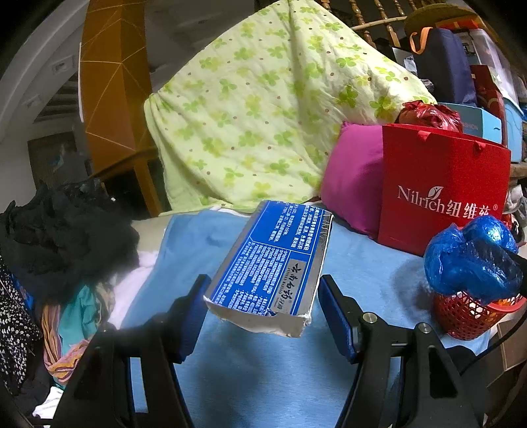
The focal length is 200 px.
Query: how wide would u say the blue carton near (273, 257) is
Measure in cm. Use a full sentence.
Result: The blue carton near (273, 257) is roughly 5.6 cm across.
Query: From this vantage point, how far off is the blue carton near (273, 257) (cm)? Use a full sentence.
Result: The range from the camera to the blue carton near (273, 257) is 11.7 cm.
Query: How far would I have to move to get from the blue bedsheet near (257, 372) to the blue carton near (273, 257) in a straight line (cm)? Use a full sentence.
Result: The straight-line distance between the blue bedsheet near (257, 372) and the blue carton near (273, 257) is 28.7 cm.
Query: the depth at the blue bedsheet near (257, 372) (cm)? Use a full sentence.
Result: The estimated depth of the blue bedsheet near (257, 372) from the camera is 28.2 cm.
